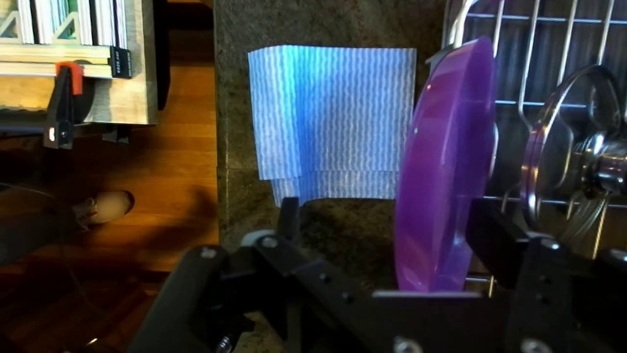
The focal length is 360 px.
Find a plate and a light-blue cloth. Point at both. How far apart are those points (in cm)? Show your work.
Plate: pixel (435, 172), depth ≈ 16.6 cm
Light-blue cloth: pixel (342, 118), depth ≈ 38.5 cm
Difference across the image ≈ 6.7 cm
Depth difference = 38.5 - 16.6 = 21.9 cm
Straight-line distance = sqrt(difference across the image^2 + depth difference^2) = sqrt(6.7^2 + 21.9^2) = 22.9 cm
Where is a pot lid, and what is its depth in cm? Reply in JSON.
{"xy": [538, 142], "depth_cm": 25.7}
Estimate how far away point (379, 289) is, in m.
0.429
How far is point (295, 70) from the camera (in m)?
0.351
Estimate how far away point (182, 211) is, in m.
1.411
